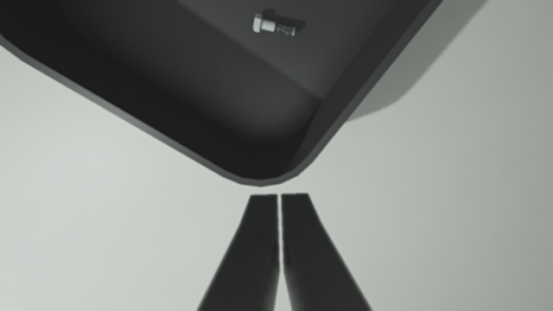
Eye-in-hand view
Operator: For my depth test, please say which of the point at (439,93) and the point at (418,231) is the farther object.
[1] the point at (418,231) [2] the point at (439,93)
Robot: [1] the point at (418,231)
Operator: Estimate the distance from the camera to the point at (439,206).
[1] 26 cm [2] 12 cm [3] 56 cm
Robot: [1] 26 cm
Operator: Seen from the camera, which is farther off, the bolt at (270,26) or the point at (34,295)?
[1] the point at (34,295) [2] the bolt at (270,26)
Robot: [1] the point at (34,295)
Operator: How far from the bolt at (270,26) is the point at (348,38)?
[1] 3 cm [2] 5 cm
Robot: [2] 5 cm
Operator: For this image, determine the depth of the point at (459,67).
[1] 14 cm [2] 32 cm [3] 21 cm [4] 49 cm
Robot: [3] 21 cm
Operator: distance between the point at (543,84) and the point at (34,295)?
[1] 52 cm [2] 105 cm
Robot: [1] 52 cm
